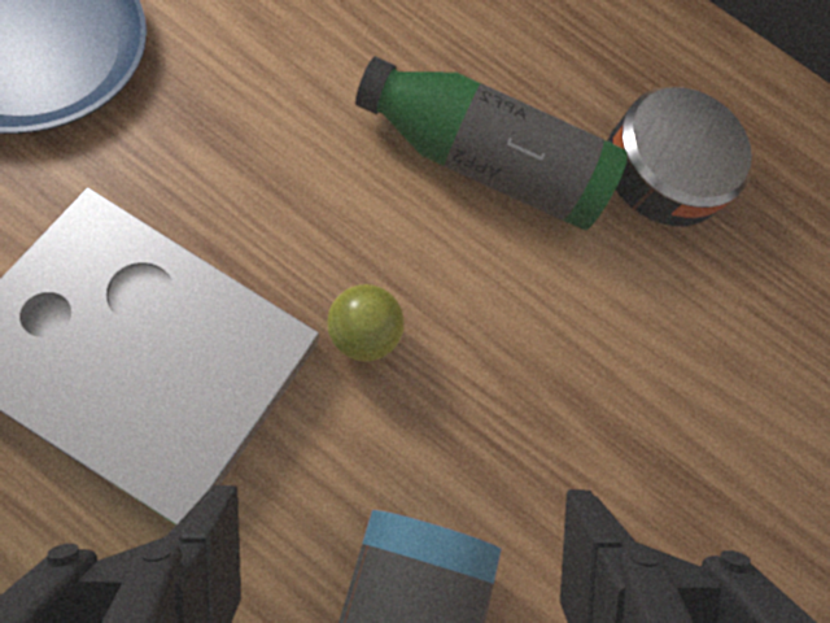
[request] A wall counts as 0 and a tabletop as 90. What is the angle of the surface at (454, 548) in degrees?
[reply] around 83°
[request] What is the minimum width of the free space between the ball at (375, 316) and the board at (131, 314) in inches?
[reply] around 0.2 inches
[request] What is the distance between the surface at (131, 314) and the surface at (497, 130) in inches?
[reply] around 8.4 inches
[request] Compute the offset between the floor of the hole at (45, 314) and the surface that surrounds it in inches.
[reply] around 0.4 inches
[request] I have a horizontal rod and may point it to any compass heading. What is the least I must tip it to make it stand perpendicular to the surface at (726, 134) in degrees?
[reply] around 90°
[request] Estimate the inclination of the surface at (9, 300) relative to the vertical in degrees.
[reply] around 90°
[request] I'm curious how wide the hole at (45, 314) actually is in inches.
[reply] around 0.9 inches
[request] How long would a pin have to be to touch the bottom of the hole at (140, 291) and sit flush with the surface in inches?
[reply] around 0.2 inches
